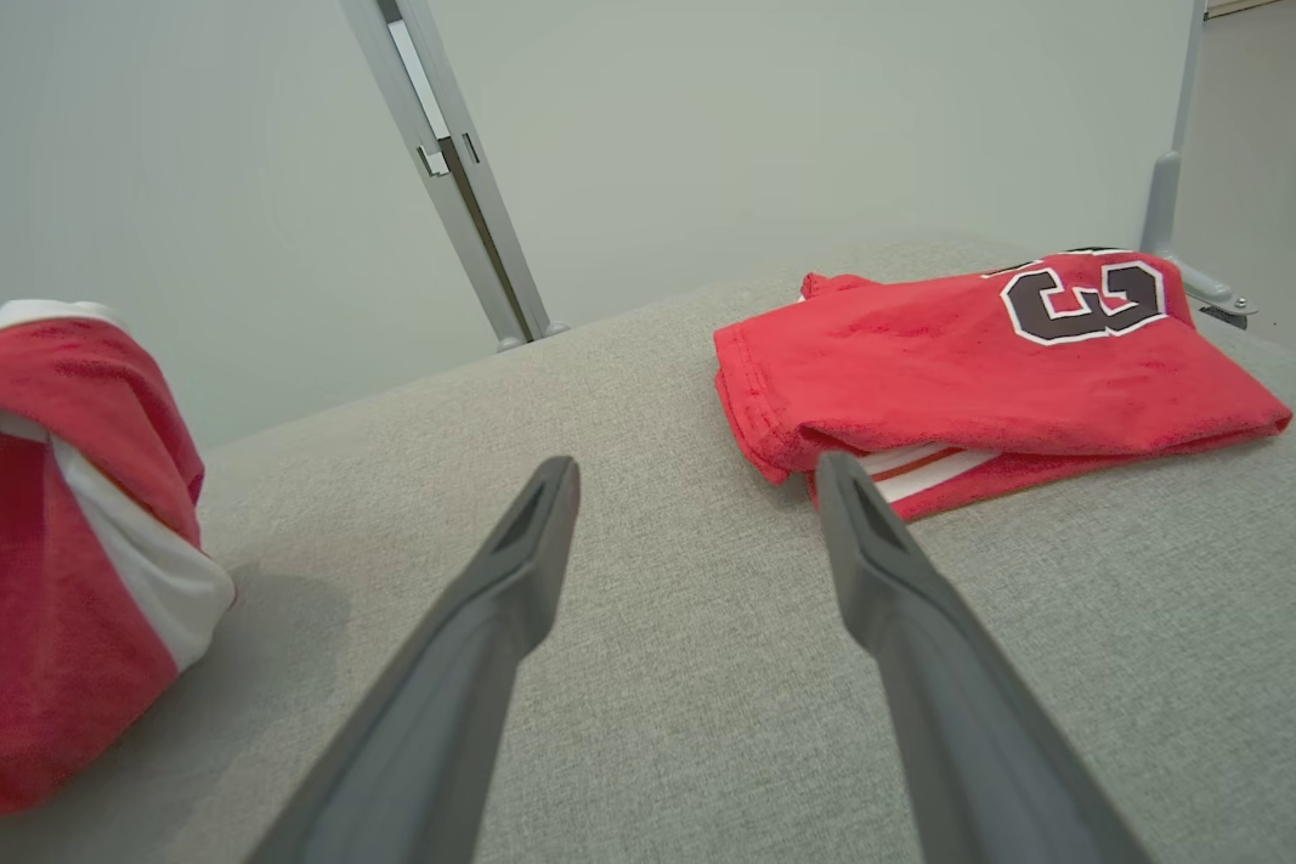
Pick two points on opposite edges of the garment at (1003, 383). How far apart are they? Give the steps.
Physical size ≈ 21.9 cm
Edge pixels: (725, 409), (1234, 363)
Size in the image = √((1234 - 725)² + (409 - 363)²) = 511 px
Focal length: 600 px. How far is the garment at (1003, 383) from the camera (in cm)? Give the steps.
Depth = focal length × physical size / size in the image = 600 × 21.9 / 511 = 25.7 cm
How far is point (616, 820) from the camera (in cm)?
18.3
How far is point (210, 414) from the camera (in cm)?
83.9
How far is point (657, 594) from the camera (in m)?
0.240
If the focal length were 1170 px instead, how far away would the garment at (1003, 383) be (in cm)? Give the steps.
Depth = focal length × physical size / size in the image = 1170 × 21.9 / 511 = 50.1 cm
